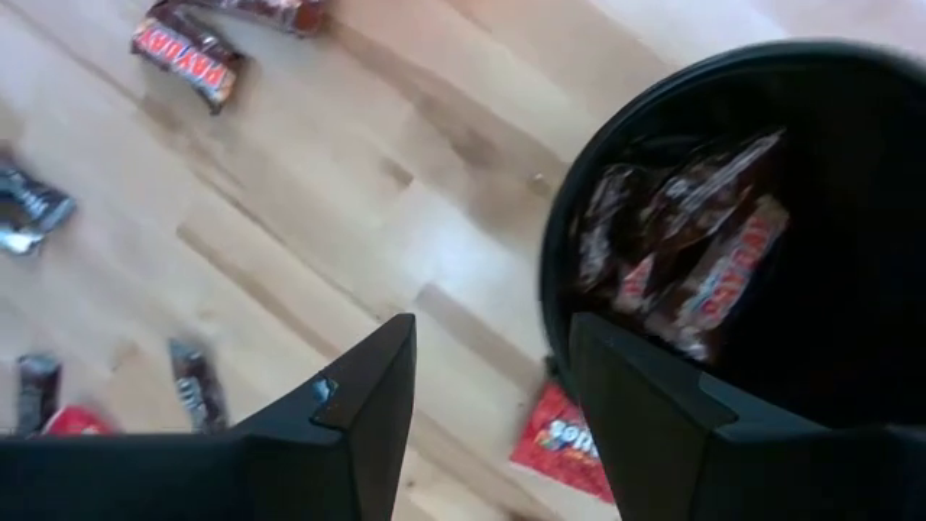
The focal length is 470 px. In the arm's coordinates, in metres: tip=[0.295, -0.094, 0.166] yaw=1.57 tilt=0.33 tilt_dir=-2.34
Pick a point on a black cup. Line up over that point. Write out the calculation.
Black cup: at (810, 87)
Spot straight below the gripper: (531, 292)
Error right in the picture ≈ 0.093 m
Error up in the picture ≈ 0.071 m
Picture right, in the arm's axes = (cos(yaw), sin(yaw)) = (cos(1.57), sin(1.57)) = (0.001, 1.000)
Picture up, in the arm's axes = (-sin(yaw), cos(yaw)) = (-1.000, 0.001)
Move = error right * picture right + error up * picture up = 0.093 * (0.001, 1.000) + 0.071 * (-1.000, 0.001) = (-0.071, 0.093) m
Goal = tip + move = (0.295, -0.094) + (-0.071, 0.093) = (0.224, -0.001) m
Length of the move = sqrt((-0.071)^2 + 0.093^2) = 0.117 m
Lined up already (within 0.02 m)? 0.117 >= 0.02, so no
